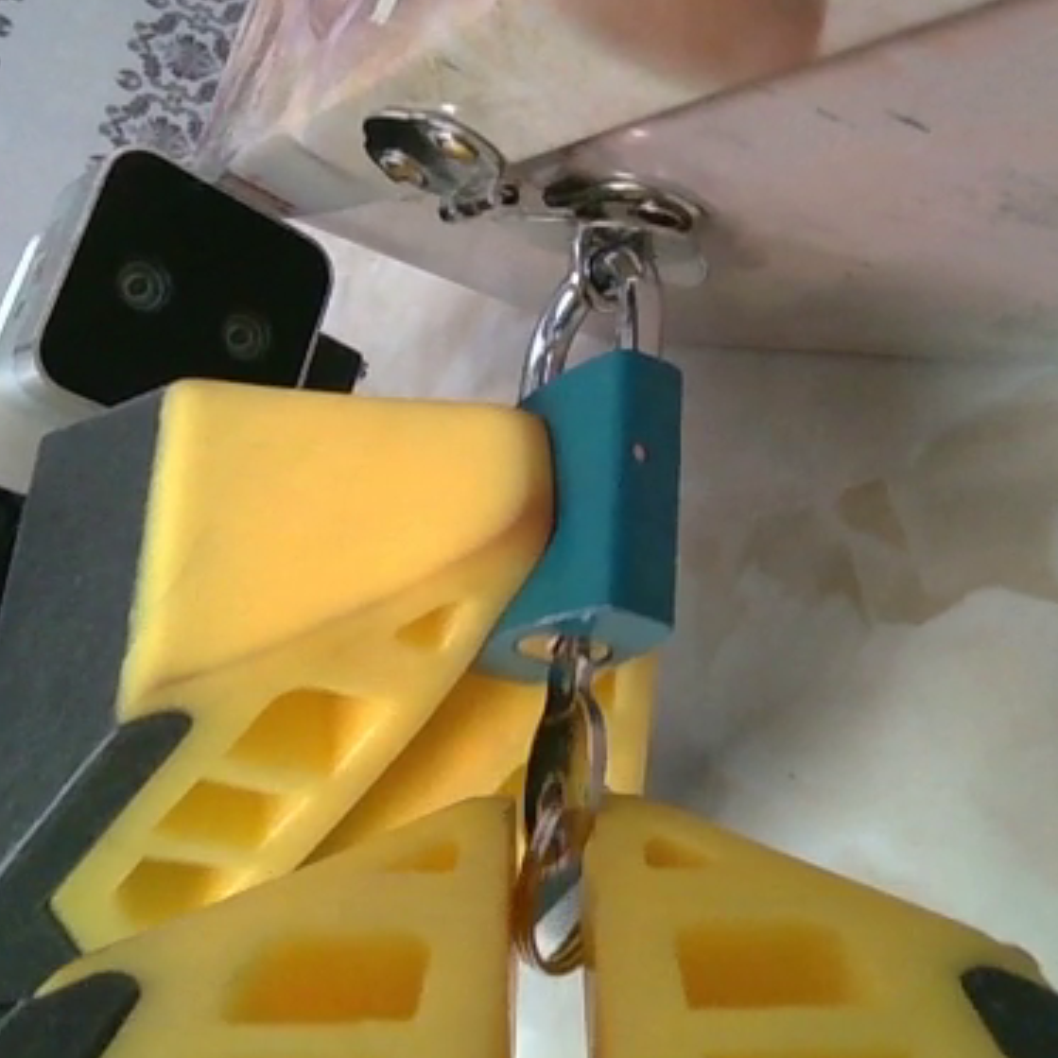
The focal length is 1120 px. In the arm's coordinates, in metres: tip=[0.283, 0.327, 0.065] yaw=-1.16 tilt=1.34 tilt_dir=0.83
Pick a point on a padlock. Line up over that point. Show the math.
Padlock: pixel (605, 577)
Spot straight below the gripper: (1006, 927)
Gap right in the picture ≈ 0.015 m (measured in the arm's xy plane; from this camera angle, the point appears left of the landing spot)
Gap up in the picture ≈ 0.019 m
Picture right, in the arm's axes = (cos(yaw), sin(yaw)) = (cos(-1.16), sin(-1.16)) = (0.399, -0.917)
Picture up, in the arm's axes = (-sin(yaw), cos(yaw)) = (0.917, 0.399)
Move = gap right × picture right + gap up × picture up = 0.015 × (0.399, -0.917) + 0.019 × (0.917, 0.399) = (0.023, -0.006) m
Target = tip + move = (0.283, 0.327) + (0.023, -0.006) = (0.306, 0.321) m
Length of the move = √(0.023² + (-0.006)²) = 0.024 m
Lined up to begin with (within 0.02 m)? 0.024 ≥ 0.02, so no
